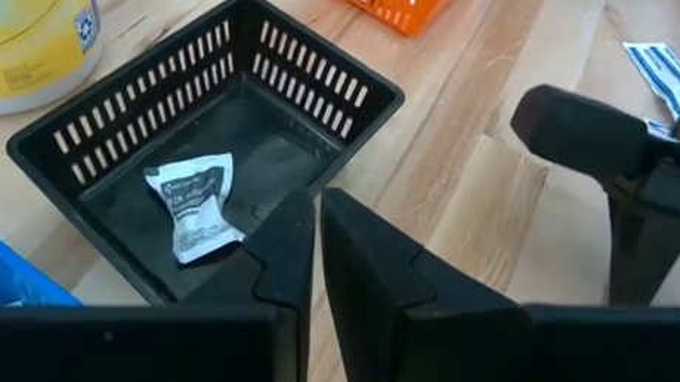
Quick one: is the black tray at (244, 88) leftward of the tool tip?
Yes
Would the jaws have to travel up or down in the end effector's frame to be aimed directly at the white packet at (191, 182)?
down
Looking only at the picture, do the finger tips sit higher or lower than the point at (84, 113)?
Lower
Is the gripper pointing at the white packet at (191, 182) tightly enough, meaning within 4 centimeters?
No
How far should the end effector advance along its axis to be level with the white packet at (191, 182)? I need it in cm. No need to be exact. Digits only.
14
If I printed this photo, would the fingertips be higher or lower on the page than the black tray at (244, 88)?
Lower
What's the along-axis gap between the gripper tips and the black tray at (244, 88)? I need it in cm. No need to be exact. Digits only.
20
